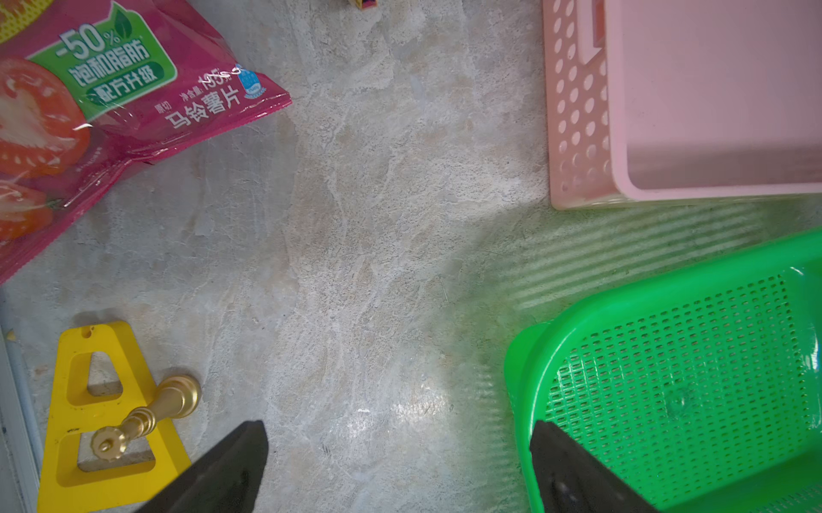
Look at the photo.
Prompt: How far is the brass knob from me, looking through this camera? A rough figure will do.
Response: Roughly 7 in from the viewpoint.

Prompt: Is the brass knob positioned to the left or right of the gripper in this frame?
Response: That's left.

